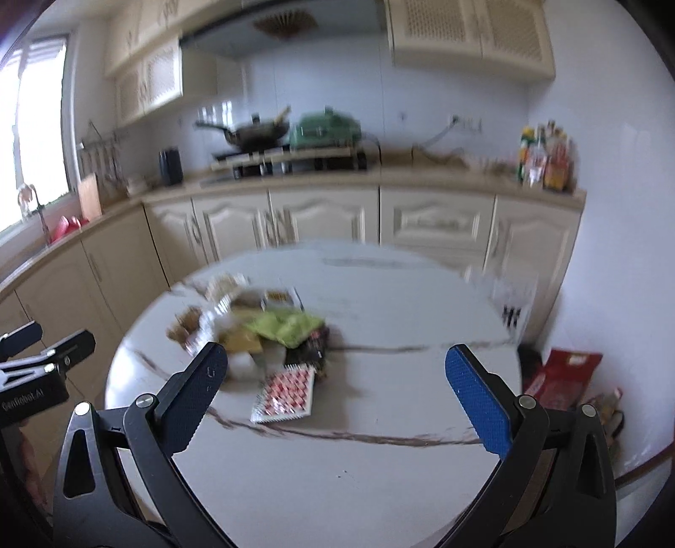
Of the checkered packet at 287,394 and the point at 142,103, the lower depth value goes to the checkered packet at 287,394.
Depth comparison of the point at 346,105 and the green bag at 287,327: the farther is the point at 346,105.
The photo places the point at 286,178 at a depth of 35 inches.
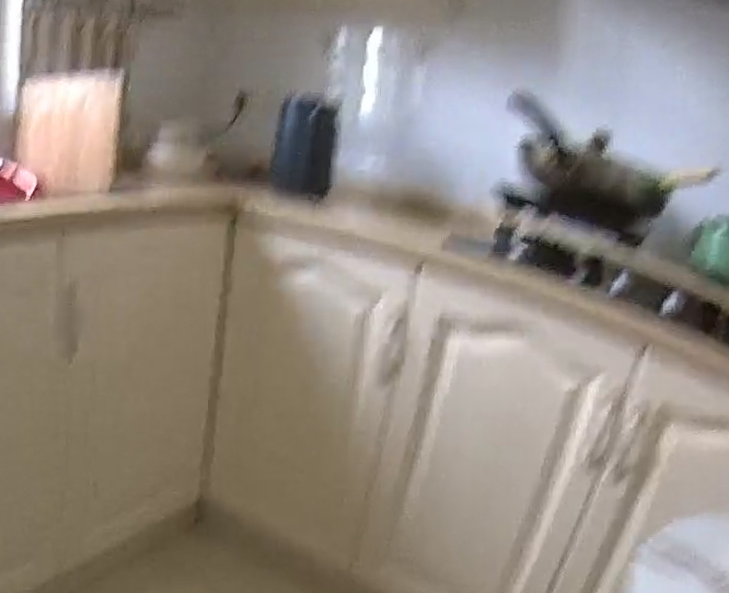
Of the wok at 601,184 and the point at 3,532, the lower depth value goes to the point at 3,532.
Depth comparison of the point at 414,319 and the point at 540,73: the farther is the point at 540,73.
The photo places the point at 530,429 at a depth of 51 inches.
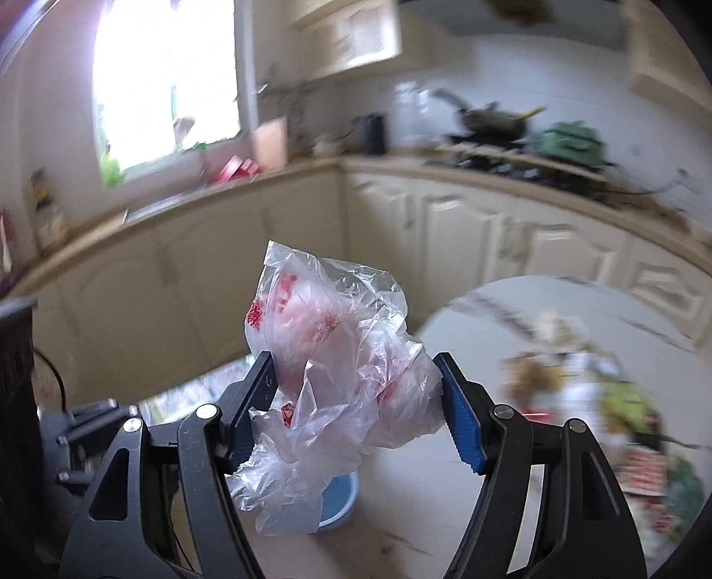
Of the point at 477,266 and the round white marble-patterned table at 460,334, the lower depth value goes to the round white marble-patterned table at 460,334.
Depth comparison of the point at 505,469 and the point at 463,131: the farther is the point at 463,131.
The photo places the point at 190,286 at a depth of 35 inches.
